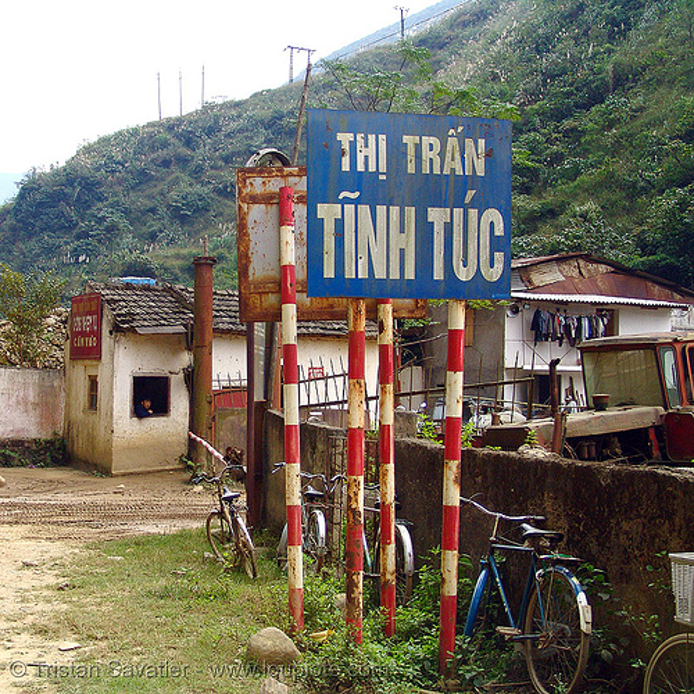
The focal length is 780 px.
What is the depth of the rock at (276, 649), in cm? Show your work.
Endpoints: (246, 652), (300, 653)
Actual size ≈ 35.0 cm
Size in the image = √((300 − 246)² + (653 − 652)²) = 54 px
Depth = focal length × actual size ÷ size in the image = 780 × 35.0 ÷ 54 = 505.6 cm
